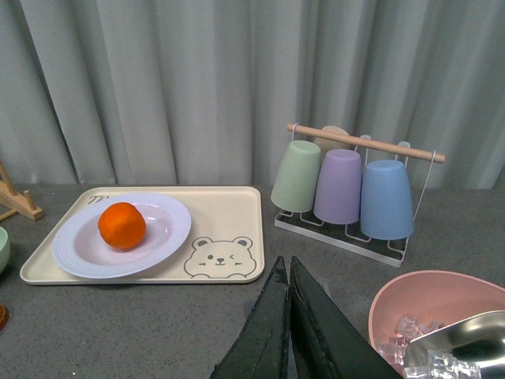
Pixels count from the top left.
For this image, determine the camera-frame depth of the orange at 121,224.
50.8 centimetres
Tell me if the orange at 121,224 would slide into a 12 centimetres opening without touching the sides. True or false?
true
